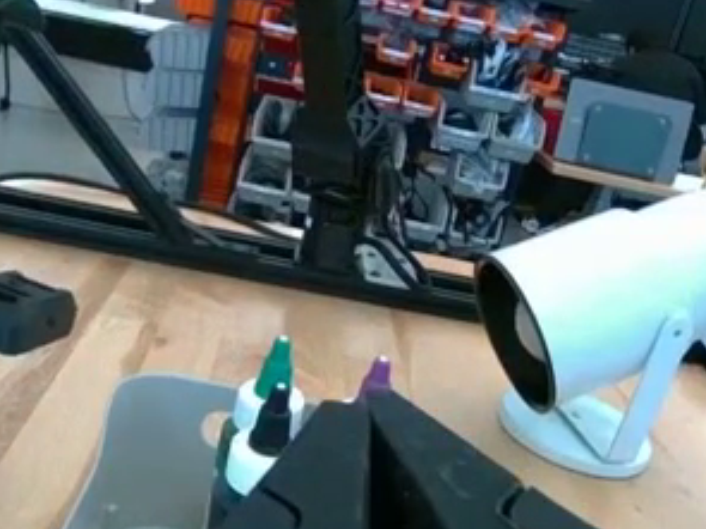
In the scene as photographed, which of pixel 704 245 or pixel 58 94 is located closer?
pixel 704 245

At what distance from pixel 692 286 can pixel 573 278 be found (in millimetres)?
71

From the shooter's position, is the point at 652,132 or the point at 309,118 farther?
the point at 652,132

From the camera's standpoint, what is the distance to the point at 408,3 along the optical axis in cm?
212.4

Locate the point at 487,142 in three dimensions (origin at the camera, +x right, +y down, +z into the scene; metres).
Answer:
(0.362, -0.334, 2.173)

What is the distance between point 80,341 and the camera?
51.4 centimetres

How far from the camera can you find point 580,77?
2.204 metres

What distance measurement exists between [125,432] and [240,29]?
7.293 ft

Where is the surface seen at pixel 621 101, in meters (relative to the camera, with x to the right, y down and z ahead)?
(0.725, -0.443, 2.188)

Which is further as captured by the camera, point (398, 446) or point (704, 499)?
point (704, 499)

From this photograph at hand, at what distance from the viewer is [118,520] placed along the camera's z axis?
1.129 ft

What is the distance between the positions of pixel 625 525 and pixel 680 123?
195.4 centimetres

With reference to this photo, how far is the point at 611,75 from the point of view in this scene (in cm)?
228.8

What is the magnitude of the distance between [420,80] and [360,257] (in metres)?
1.620

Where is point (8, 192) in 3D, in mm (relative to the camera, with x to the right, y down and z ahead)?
(-326, -68, 705)

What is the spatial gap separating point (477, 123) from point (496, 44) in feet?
0.710

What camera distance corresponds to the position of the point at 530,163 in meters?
2.331

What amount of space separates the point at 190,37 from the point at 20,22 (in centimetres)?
226.8

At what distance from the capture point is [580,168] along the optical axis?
2199mm

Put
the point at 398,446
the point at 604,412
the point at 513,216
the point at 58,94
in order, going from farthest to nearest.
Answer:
the point at 513,216 > the point at 58,94 > the point at 604,412 > the point at 398,446

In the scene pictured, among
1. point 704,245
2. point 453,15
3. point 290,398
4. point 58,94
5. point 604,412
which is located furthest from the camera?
point 453,15

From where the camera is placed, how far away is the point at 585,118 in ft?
7.240

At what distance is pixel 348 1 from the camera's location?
56.9cm
